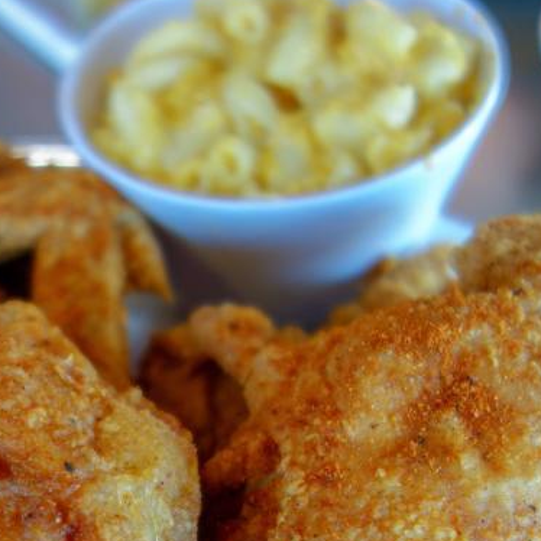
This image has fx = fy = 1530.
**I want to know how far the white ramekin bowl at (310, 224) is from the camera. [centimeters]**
That's 35.1 centimeters.

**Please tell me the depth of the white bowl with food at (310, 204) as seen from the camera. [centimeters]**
34.4 centimeters from the camera.

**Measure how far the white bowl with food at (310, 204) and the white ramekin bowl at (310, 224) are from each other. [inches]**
About 0.3 inches, straight-line.

